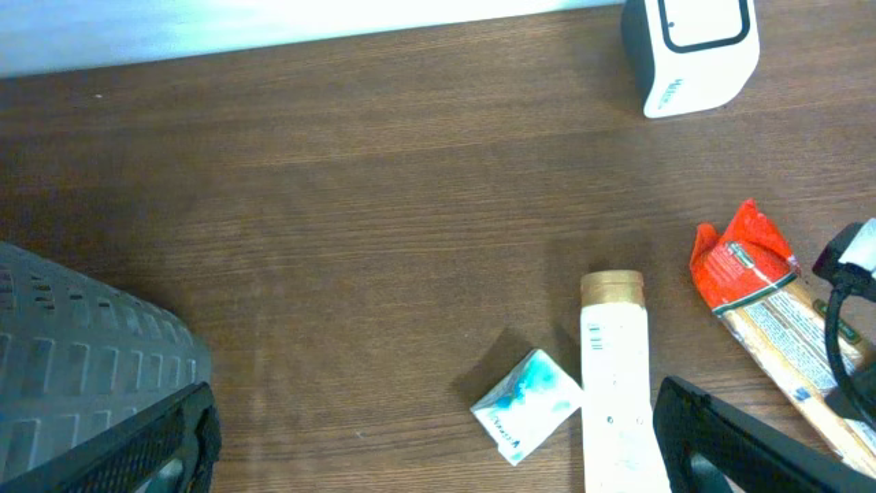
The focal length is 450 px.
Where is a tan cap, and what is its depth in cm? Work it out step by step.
Location: (609, 286)
Edge pixels: (581, 288), (642, 288)
Span in the image = 642 - 581 = 61 px
Actual span: about 4.7 cm
Distance = focal length * actual span / span in the image = 450 * 4.7 / 61 = 34.7 cm
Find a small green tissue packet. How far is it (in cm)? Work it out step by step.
Location: (534, 399)
Edge pixels: (492, 438), (563, 371)
Span in the image = sqrt((563 - 492)^2 + (438 - 371)^2) = 98 px
Actual span: about 7.3 cm
Distance = focal length * actual span / span in the image = 450 * 7.3 / 98 = 33.5 cm
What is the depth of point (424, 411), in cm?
36.9
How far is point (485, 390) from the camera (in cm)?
37.1
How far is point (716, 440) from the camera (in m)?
0.073
